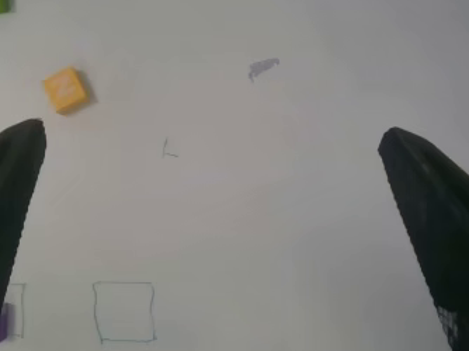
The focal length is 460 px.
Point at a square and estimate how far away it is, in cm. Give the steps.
Location: (125, 298)
Endpoints: (124, 283), (125, 342)
Apparent span = sqrt((125 - 124)^2 + (342 - 283)^2) = 59 px
Real span ≈ 4.8 cm
Depth = focal length * real span / apparent span = 460 * 4.8 / 59 = 37.4 cm
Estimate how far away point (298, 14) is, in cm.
38.8
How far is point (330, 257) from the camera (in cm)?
36.8
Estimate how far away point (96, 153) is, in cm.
38.8
